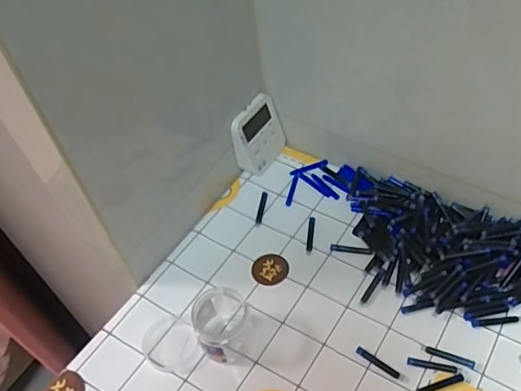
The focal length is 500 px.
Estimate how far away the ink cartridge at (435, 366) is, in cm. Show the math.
Endpoints: (406, 360), (458, 371)
Real size ≈ 5.0 cm
Size in the image = √((458 − 406)² + (371 − 360)²) = 53 px
Depth = focal length × real size ÷ size in the image = 500 × 5.0 ÷ 53 = 47.2 cm
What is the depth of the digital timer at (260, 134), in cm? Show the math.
Endpoints: (259, 93), (259, 175)
Real size ≈ 10.1 cm
Size in the image = 175 − 93 = 82 px
Depth = focal length × real size ÷ size in the image = 500 × 10.1 ÷ 82 = 61.6 cm
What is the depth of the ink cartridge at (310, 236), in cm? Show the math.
Endpoints: (312, 216), (308, 253)
Real size ≈ 4.2 cm
Size in the image = √((312 − 308)² + (253 − 216)²) = 37 px
Depth = focal length × real size ÷ size in the image = 500 × 4.2 ÷ 37 = 56.8 cm
